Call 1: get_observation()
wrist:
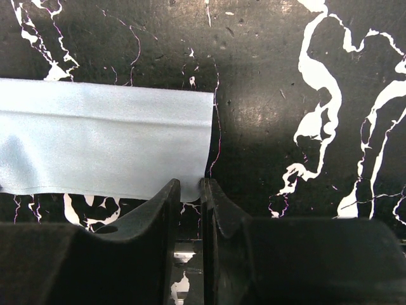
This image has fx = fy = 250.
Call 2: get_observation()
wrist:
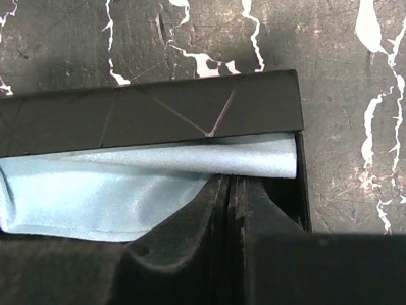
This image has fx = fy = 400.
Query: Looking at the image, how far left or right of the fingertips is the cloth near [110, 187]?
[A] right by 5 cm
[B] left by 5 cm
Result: [B]
